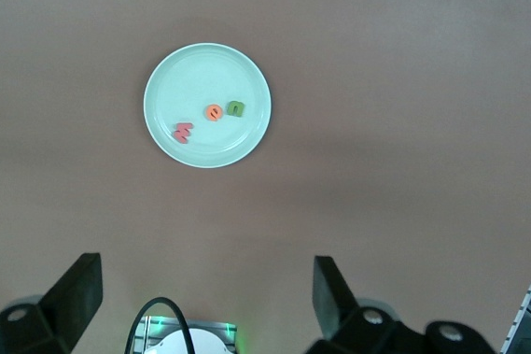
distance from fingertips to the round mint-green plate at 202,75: 43 centimeters
